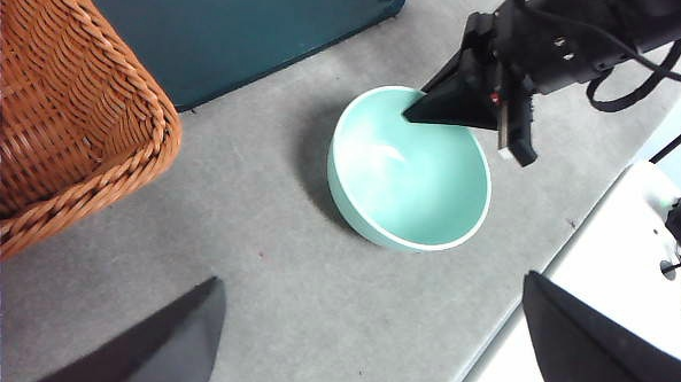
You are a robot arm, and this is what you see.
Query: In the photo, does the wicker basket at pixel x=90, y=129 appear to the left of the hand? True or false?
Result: true
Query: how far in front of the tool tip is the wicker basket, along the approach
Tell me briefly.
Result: Looks like 19.3 centimetres.
